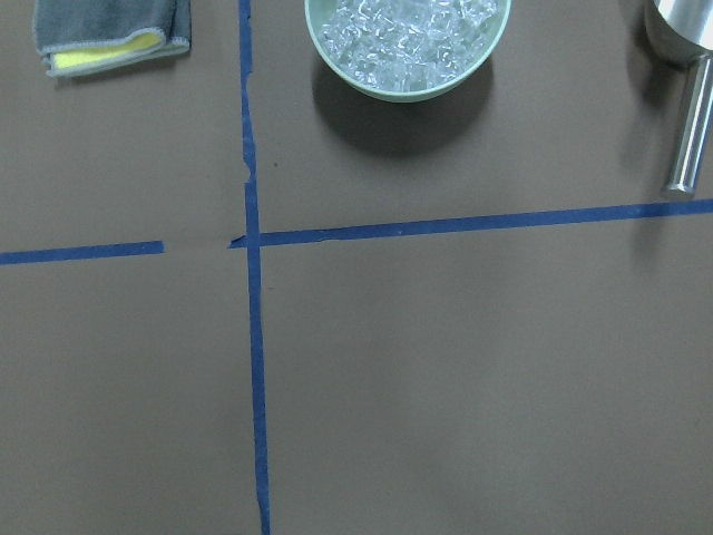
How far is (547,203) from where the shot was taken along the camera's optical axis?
1.223ft

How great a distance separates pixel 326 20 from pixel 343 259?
16.8 cm

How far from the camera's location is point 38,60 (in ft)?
1.386

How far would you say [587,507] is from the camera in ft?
1.174

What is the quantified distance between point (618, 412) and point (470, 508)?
0.124 metres

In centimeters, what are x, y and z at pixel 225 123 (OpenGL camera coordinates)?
(-10.3, 11.1, -40.2)

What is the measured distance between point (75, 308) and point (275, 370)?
0.553 ft

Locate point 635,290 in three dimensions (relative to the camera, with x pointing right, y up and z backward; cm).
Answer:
(19.6, -1.7, -36.3)

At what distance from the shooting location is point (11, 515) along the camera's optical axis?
0.402 metres

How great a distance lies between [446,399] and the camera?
1.221 feet

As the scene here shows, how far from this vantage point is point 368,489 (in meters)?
0.374

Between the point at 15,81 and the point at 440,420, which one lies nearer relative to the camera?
the point at 440,420

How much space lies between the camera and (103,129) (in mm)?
413

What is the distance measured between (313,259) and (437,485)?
187mm

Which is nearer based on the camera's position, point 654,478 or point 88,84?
point 654,478

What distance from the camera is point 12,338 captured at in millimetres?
410

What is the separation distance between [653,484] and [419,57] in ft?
1.102

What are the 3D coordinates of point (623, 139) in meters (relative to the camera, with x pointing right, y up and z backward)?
(0.191, 0.091, -0.370)

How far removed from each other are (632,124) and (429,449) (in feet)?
0.905

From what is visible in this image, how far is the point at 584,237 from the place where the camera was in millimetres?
369

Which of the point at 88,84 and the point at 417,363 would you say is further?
the point at 88,84
